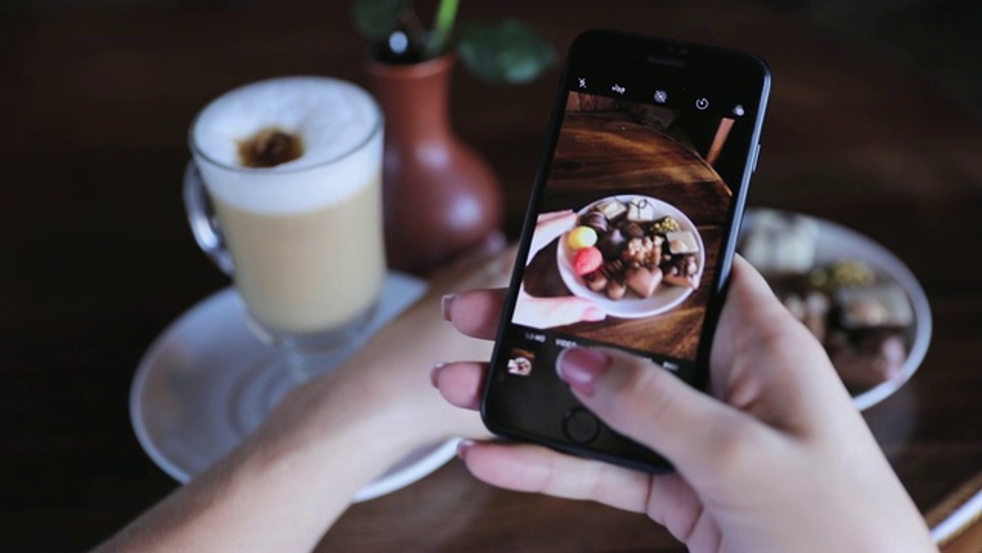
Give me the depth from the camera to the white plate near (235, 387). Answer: approx. 0.648 m
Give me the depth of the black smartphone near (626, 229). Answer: approx. 0.508 m
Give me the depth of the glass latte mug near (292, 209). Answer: approx. 0.602 m
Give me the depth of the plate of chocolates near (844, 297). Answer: approx. 0.653 m
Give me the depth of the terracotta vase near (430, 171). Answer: approx. 0.677 m
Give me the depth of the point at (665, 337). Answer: approx. 0.511 m
